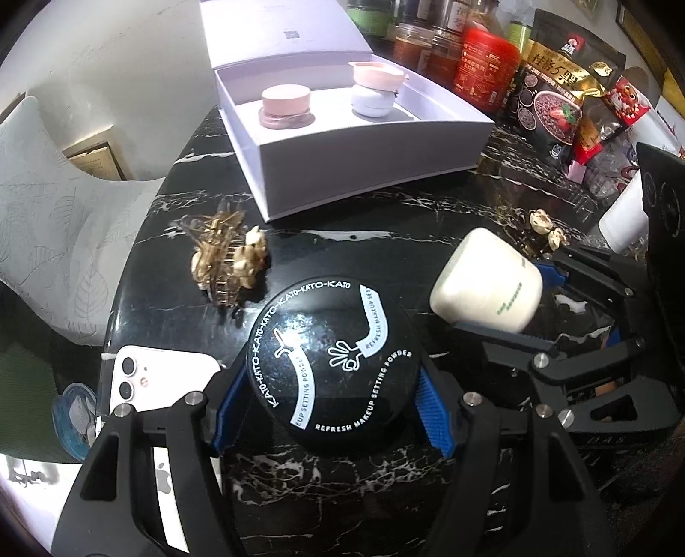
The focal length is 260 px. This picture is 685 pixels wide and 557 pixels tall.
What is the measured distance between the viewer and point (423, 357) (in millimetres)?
101

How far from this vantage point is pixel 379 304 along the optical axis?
106mm

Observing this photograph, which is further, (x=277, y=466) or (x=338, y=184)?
(x=338, y=184)

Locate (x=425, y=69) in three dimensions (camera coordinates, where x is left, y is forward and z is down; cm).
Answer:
(-15.4, 32.4, -34.6)

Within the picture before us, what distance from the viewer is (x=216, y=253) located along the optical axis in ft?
0.41

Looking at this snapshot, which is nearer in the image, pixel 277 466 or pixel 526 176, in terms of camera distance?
pixel 277 466

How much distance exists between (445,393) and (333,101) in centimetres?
33.1

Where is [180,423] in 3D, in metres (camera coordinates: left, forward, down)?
(0.046, 0.060, 0.045)

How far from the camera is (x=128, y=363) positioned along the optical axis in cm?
10.7

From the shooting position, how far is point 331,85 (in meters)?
0.31

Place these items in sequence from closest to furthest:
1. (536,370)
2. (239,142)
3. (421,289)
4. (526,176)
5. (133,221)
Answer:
(536,370) < (421,289) < (239,142) < (526,176) < (133,221)

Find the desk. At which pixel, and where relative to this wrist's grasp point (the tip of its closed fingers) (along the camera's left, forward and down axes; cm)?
[385,240], offset (-3.5, 4.4, -5.8)

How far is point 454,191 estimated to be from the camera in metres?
0.21

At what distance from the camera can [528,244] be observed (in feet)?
0.53

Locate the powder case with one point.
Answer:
[332, 364]

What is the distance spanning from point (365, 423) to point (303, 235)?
4.84 inches

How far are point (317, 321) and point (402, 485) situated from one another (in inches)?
3.84

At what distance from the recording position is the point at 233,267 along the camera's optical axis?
130 mm

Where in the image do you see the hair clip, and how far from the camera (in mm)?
(223,257), 127 mm

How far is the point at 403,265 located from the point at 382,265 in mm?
15
